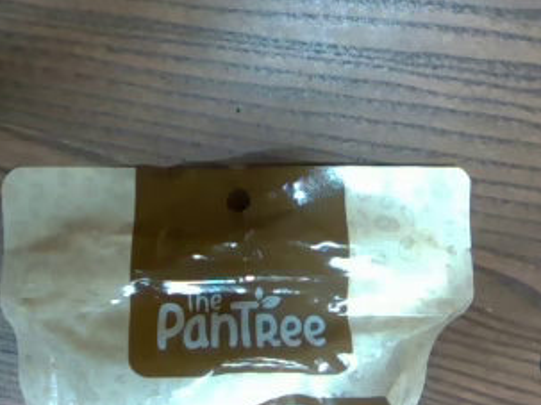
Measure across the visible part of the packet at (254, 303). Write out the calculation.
Physical size ≈ 16.6 cm
Opposite edges: (2, 303), (468, 303)
Apparent size = 468 − 2 = 466 px
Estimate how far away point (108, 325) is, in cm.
18.7
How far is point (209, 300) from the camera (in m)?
0.185
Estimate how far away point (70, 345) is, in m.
0.201
